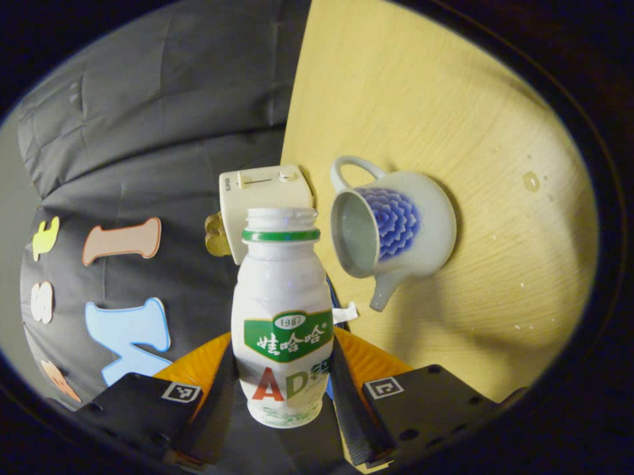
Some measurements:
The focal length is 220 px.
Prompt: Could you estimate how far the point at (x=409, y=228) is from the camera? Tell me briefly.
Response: Looks like 4.4 inches.

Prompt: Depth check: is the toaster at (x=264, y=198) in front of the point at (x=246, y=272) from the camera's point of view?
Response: nope

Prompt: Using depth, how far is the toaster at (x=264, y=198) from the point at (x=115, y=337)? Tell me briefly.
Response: The distance is about 22.7 inches.

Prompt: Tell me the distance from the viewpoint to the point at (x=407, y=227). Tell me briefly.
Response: The camera is 4.3 inches from the point at (x=407, y=227).

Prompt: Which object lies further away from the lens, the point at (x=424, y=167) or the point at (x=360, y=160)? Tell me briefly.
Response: The point at (x=360, y=160).

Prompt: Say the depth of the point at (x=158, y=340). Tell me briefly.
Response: 13.8 inches.

